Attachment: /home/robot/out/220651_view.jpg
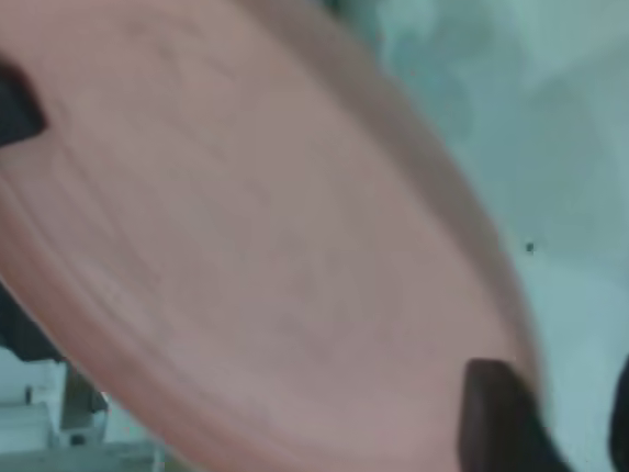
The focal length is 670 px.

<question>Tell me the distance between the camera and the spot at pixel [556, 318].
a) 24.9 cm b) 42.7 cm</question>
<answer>a</answer>
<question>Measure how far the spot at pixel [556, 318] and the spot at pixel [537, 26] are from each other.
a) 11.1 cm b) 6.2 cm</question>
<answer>a</answer>
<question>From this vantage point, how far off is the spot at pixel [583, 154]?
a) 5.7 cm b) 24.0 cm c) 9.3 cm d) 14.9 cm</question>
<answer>b</answer>
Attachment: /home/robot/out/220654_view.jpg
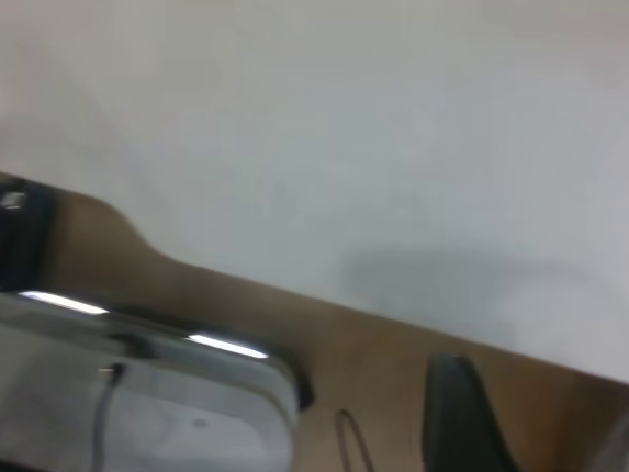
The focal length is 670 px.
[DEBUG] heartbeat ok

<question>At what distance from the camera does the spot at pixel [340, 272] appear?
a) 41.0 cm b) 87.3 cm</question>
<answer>a</answer>
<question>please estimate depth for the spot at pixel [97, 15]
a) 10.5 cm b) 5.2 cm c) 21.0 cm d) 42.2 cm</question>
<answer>d</answer>
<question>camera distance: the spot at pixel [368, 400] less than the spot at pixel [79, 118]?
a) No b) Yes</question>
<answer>a</answer>
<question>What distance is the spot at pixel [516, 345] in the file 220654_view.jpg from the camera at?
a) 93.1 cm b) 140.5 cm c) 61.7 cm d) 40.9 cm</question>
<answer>d</answer>
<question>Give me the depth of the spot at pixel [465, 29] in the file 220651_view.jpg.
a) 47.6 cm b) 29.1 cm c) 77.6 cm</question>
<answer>b</answer>
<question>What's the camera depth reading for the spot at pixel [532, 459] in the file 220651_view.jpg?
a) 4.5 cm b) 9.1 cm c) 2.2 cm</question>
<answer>b</answer>
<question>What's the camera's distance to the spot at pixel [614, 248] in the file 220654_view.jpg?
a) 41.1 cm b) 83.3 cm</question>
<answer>a</answer>
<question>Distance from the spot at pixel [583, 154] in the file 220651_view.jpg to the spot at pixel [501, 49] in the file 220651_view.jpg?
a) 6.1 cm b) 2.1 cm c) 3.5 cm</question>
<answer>a</answer>
